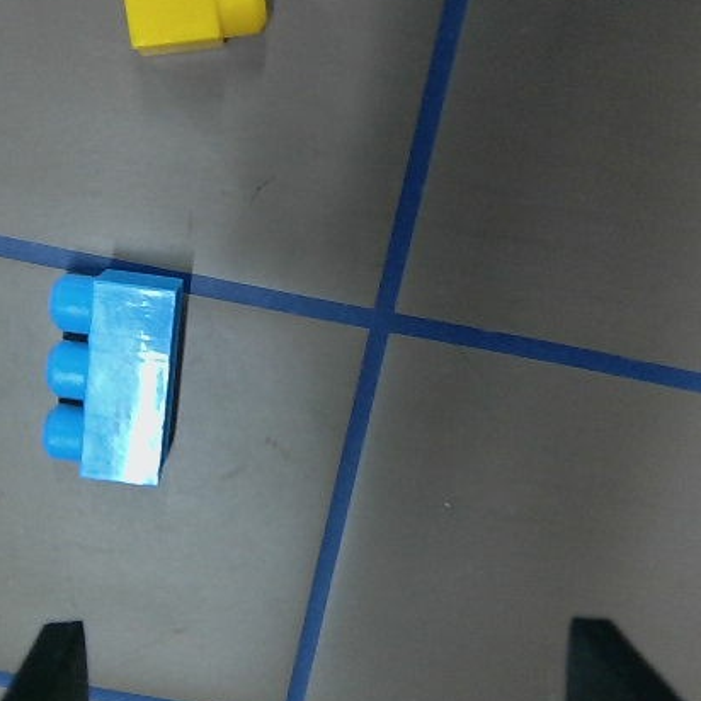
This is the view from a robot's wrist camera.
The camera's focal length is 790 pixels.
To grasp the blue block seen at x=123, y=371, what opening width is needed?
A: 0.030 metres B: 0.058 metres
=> B
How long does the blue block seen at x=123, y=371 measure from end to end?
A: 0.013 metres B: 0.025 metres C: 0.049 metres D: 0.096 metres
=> D
